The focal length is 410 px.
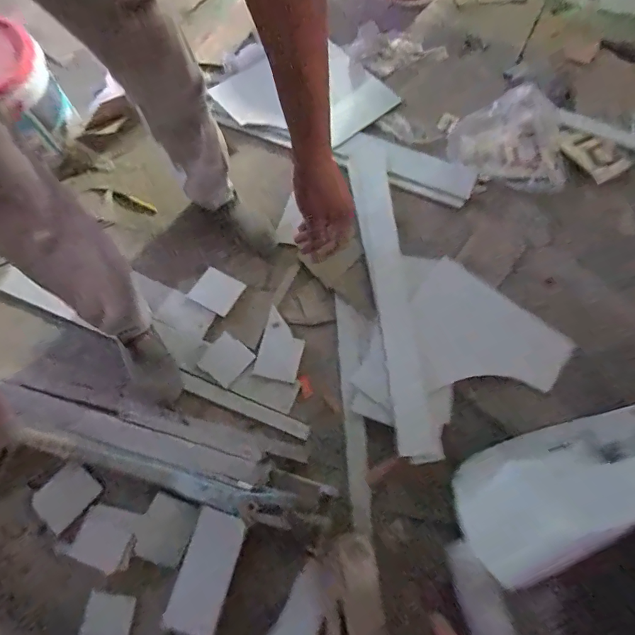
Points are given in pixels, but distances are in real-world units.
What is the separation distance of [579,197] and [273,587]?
3.840ft

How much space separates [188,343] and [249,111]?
2.787 ft

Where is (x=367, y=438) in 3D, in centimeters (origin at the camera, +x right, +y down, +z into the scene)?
(11.1, 26.4, 90.8)

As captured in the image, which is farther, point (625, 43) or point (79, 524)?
point (625, 43)

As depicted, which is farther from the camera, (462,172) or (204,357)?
(462,172)

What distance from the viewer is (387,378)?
0.938 metres

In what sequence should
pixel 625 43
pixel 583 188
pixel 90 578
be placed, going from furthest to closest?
pixel 625 43 > pixel 583 188 > pixel 90 578

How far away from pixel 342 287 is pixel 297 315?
0.133 m

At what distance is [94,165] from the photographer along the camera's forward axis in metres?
1.182

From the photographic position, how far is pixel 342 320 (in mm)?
1009

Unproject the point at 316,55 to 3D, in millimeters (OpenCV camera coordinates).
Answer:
(-1, -282, 442)

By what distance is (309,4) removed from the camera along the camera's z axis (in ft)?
1.369

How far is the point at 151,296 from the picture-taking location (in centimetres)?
102.9

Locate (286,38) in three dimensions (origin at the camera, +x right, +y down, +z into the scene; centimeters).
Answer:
(-3.4, -30.2, 44.5)

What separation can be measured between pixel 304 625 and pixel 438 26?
1.775m

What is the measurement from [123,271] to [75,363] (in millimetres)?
301

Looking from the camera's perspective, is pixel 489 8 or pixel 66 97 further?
pixel 489 8

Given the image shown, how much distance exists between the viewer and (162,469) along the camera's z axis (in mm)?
922

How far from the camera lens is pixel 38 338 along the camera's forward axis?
1042 mm

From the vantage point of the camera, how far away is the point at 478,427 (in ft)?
2.913

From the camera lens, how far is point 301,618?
0.816 meters

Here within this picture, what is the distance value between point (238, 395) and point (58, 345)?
46.9 centimetres

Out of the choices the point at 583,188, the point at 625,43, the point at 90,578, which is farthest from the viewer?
the point at 625,43
